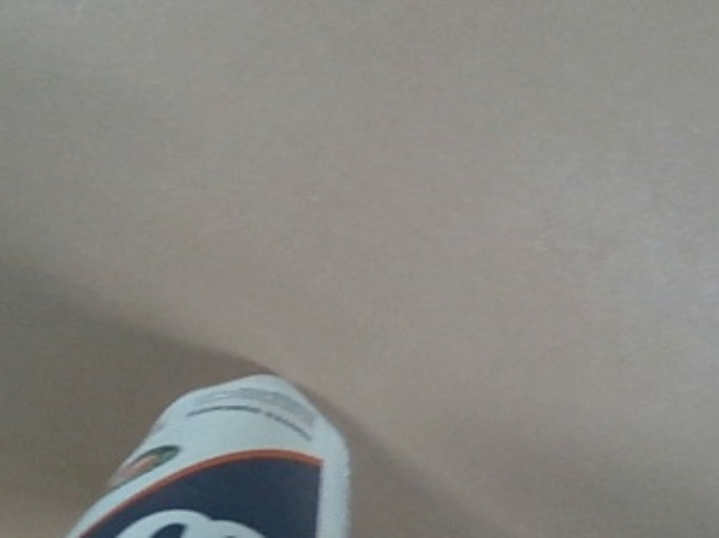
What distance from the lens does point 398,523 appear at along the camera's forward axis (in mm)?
336

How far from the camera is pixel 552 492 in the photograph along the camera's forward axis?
0.335m

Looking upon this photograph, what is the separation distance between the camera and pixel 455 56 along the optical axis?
1.046 ft

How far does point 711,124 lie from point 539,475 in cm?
15.0

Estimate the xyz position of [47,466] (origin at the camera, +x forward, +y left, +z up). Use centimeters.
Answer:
(33.3, 12.2, -7.8)

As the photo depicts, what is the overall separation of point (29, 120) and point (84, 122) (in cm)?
2.0

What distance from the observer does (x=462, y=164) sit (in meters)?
0.323

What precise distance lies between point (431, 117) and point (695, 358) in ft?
0.458

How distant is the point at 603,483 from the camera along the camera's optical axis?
335 mm

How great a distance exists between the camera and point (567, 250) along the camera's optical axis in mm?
326

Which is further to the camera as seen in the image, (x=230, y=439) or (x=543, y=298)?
(x=543, y=298)

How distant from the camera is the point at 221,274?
0.326 m

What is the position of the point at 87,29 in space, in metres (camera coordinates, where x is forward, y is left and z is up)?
(0.318, 0.097, 0.085)

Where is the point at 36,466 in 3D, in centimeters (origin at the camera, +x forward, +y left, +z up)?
(33.3, 12.6, -7.8)

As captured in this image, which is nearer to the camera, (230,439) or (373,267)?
(230,439)

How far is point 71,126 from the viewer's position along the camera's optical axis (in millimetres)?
321

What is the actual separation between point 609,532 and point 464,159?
0.529 feet

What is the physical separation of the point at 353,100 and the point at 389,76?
1.6 cm

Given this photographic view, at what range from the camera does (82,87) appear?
1.050ft

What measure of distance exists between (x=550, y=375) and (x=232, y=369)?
124mm

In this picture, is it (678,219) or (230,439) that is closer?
(230,439)
